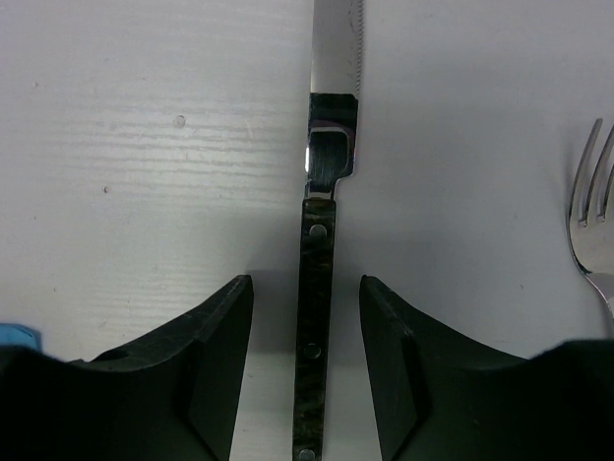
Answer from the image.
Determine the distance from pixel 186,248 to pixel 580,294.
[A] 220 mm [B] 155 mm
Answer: [B] 155 mm
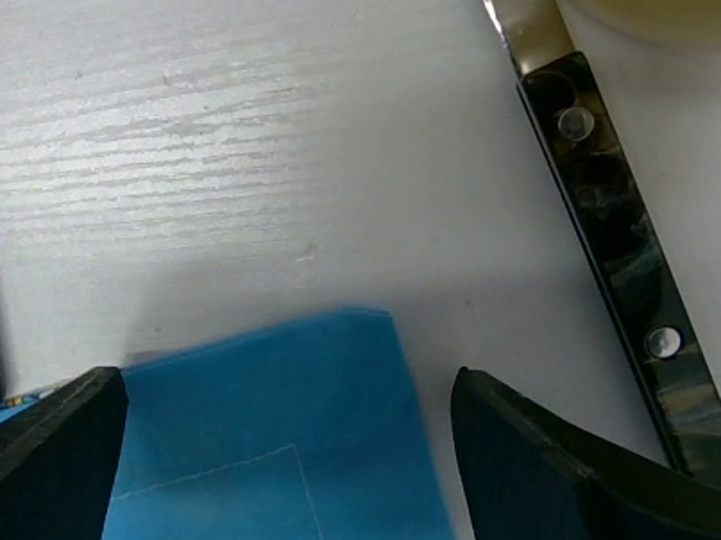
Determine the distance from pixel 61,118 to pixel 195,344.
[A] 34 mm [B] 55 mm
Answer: [B] 55 mm
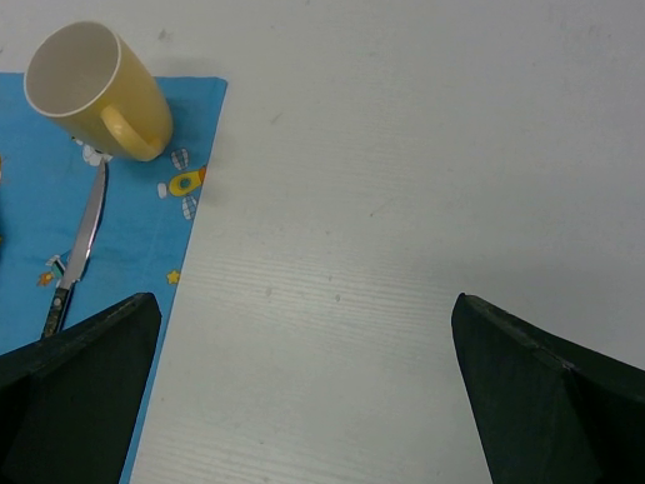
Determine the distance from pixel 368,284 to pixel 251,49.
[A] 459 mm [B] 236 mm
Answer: [B] 236 mm
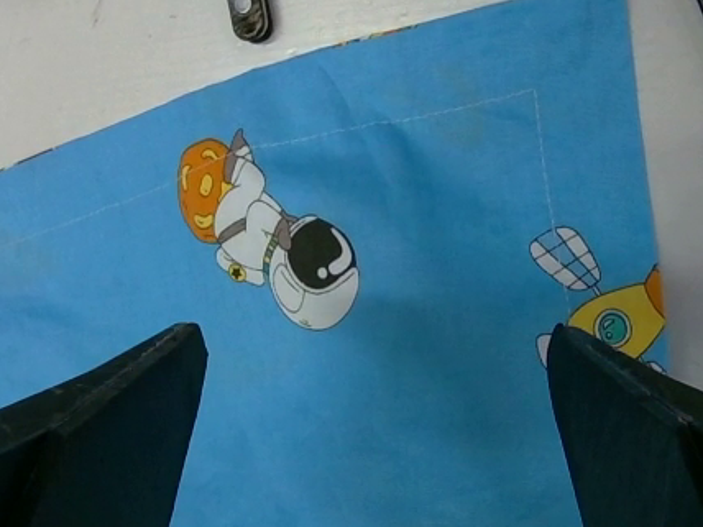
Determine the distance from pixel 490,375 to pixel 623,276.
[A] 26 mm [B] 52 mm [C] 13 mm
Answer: [B] 52 mm
